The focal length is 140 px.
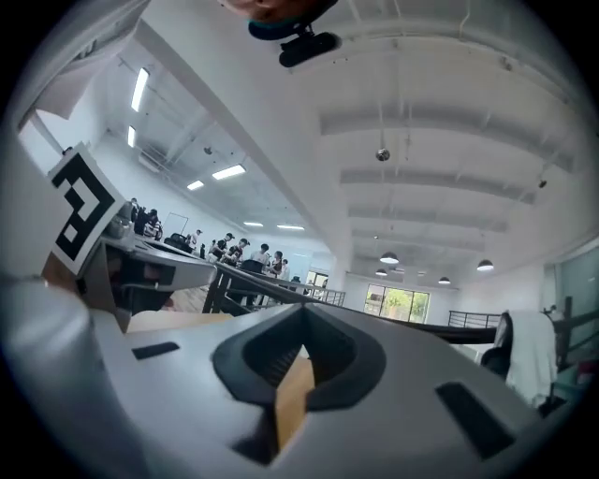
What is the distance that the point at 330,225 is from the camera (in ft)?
11.03

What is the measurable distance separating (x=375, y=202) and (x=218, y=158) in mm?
4705

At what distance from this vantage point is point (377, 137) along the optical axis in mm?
2068

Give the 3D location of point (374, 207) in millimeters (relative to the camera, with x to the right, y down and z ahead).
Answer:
(2194, -844, 3902)

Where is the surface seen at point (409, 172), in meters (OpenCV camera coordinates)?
(2.343, -1.363, 2.478)

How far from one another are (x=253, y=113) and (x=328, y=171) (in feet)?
6.67

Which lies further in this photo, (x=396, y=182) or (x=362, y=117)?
(x=396, y=182)

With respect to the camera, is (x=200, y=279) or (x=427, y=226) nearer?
(x=200, y=279)

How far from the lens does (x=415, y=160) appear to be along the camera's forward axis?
2164 millimetres

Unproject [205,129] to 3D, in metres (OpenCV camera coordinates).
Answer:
(-2.280, -2.528, 2.518)

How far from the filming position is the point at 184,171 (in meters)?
4.37

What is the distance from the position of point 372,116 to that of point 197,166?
521.7 centimetres

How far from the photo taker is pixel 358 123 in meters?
1.93

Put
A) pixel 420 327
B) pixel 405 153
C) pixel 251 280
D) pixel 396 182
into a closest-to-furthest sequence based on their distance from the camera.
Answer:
1. pixel 420 327
2. pixel 251 280
3. pixel 405 153
4. pixel 396 182

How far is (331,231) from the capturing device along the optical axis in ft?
11.37

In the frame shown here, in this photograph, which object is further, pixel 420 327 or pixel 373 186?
pixel 373 186

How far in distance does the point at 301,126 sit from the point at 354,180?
6.233 ft

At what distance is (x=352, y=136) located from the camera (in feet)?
7.25

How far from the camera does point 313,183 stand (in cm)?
230.6

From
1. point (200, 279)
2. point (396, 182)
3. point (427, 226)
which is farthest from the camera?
point (427, 226)

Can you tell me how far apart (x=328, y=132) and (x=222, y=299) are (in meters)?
2.89

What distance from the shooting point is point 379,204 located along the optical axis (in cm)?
370.4

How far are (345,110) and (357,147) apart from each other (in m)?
0.77
